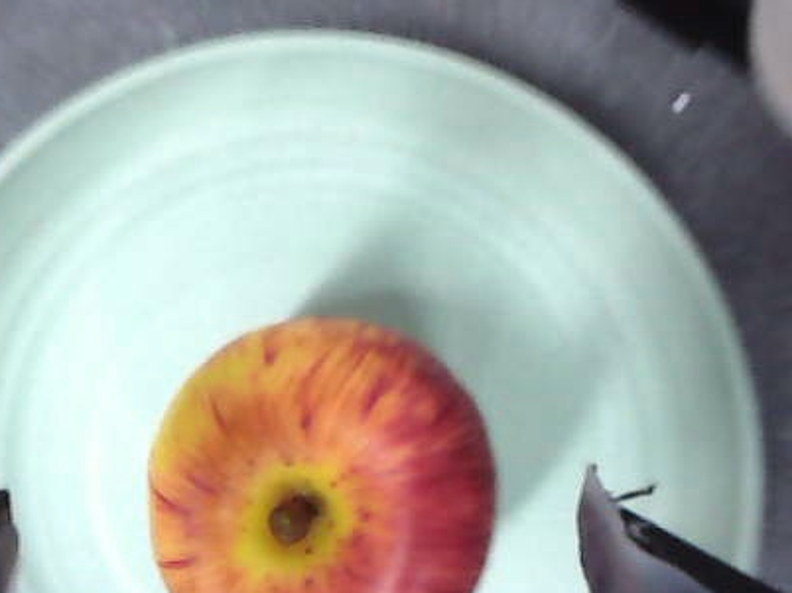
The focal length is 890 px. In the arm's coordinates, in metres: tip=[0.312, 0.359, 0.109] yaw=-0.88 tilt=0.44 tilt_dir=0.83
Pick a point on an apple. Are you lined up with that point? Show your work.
Apple: at (322, 469)
Where the gripper would land: (311, 499)
Gap right in the picture: about 0.002 m
Gap up in the picture: about 0.006 m
Picture right, in the arm's axes = (cos(yaw), sin(yaw)) = (cos(-0.88), sin(-0.88)) = (0.637, -0.771)
Picture up, in the arm's axes = (-sin(yaw), cos(yaw)) = (0.771, 0.637)
Move = gap right * picture right + gap up * picture up = 0.002 * (0.637, -0.771) + 0.006 * (0.771, 0.637) = (0.006, 0.002) m
New position = tip + move = (0.312, 0.359) + (0.006, 0.002) = (0.318, 0.361) m
Length of the move = sqrt(0.006^2 + 0.002^2) = 0.006 m
Lined up (within 0.02 m)? 0.006 < 0.02, so yes
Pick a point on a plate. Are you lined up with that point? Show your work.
Plate: at (253, 180)
Where the gripper would land: (311, 499)
Gap right in the picture: about -0.018 m
Gap up in the picture: about 0.074 m
Picture right, in the arm's axes = (cos(yaw), sin(yaw)) = (cos(-0.88), sin(-0.88)) = (0.637, -0.771)
Picture up, in the arm's axes = (-sin(yaw), cos(yaw)) = (0.771, 0.637)
Move = gap right * picture right + gap up * picture up = -0.018 * (0.637, -0.771) + 0.074 * (0.771, 0.637) = (0.046, 0.061) m
New position = tip + move = (0.312, 0.359) + (0.046, 0.061) = (0.358, 0.420) m
Length of the move = sqrt(0.046^2 + 0.061^2) = 0.076 m
Lined up (within 0.02 m)? 0.076 >= 0.02, so no
